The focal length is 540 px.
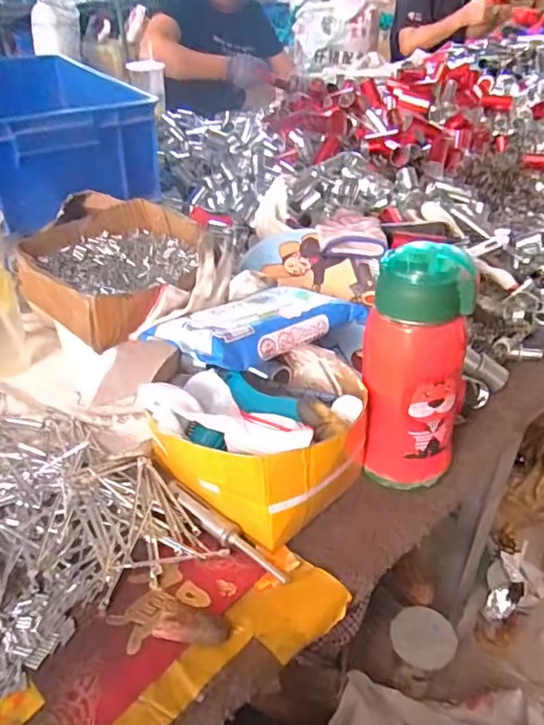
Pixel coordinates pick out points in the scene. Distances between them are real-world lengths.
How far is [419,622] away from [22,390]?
61.9 centimetres

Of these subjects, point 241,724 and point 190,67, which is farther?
point 190,67

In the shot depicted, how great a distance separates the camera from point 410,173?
2.786 ft

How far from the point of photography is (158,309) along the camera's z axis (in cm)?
50.1

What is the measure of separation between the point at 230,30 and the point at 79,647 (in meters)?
1.885

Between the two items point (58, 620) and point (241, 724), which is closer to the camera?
point (58, 620)

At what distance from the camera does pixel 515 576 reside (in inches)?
32.08

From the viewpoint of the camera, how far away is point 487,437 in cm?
51.5

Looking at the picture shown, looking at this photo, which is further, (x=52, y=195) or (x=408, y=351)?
(x=52, y=195)

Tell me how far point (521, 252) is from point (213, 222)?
43.1cm

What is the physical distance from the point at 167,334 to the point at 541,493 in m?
0.856

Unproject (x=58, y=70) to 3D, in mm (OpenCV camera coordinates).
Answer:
(-395, -540, 997)

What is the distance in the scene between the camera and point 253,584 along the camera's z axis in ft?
1.326

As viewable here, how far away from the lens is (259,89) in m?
1.760

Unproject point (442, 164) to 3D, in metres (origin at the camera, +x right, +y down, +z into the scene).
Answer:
(0.271, -0.315, 0.858)

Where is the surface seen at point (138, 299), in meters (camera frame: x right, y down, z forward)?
(-0.122, -0.058, 0.493)

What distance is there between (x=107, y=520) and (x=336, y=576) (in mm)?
190

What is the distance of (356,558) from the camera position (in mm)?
418

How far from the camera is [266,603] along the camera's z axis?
39.1 centimetres

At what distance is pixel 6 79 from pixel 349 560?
1006 mm

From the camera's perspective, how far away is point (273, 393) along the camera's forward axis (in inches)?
17.37

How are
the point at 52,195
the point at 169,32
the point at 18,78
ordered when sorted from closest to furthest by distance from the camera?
the point at 52,195
the point at 18,78
the point at 169,32

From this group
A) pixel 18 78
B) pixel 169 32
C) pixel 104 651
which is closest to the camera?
pixel 104 651
